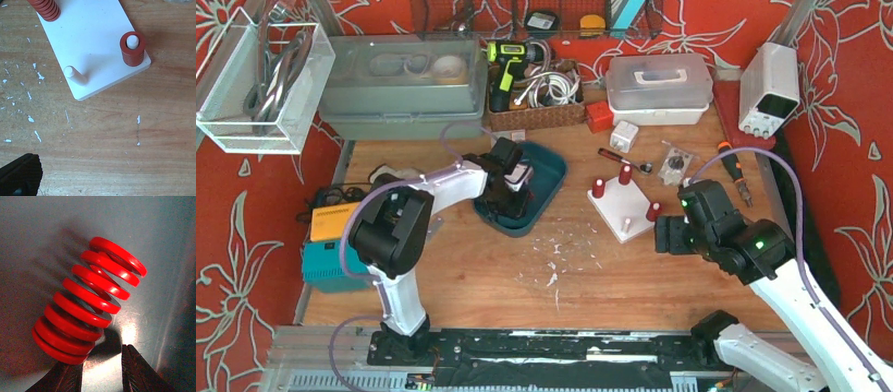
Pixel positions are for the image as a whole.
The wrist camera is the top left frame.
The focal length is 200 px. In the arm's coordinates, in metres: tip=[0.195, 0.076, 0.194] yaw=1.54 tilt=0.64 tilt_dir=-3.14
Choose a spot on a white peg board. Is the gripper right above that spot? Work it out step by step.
White peg board: pixel (88, 40)
Where the gripper would land: (133, 140)
Gap right in the picture ≈ -0.065 m
Gap up in the picture ≈ 0.144 m
Picture right, in the arm's axes = (cos(yaw), sin(yaw)) = (cos(1.54), sin(1.54)) = (0.031, 1.000)
Picture up, in the arm's axes = (-sin(yaw), cos(yaw)) = (-1.000, 0.031)
Move = gap right × picture right + gap up × picture up = -0.065 × (0.031, 1.000) + 0.144 × (-1.000, 0.031) = (-0.146, -0.061) m
Target = tip + move = (0.195, 0.076) + (-0.146, -0.061) = (0.049, 0.015) m
Length of the move = √((-0.146)² + (-0.061)²) = 0.158 m
Lined up (within 0.02 m)? 0.158 ≥ 0.02, so no
